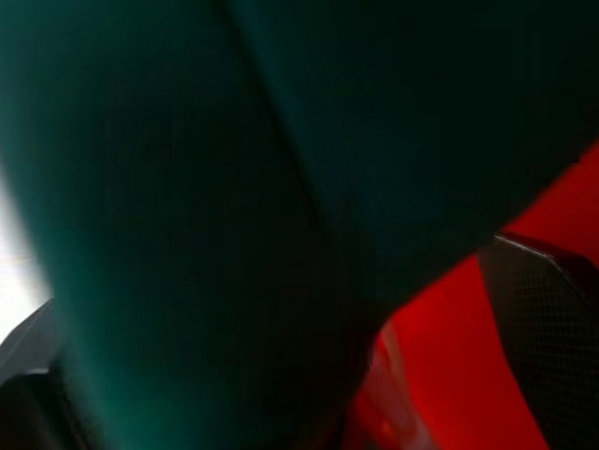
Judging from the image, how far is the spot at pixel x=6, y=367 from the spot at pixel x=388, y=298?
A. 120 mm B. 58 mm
B.
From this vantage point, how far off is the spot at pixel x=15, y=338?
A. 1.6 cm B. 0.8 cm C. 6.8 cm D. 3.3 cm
C.
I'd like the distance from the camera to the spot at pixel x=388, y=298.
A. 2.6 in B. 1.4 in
A.
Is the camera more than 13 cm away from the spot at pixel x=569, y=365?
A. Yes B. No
B.
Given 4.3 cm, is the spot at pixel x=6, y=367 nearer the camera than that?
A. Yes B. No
B.
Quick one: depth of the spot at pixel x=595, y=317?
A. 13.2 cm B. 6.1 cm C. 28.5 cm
B.
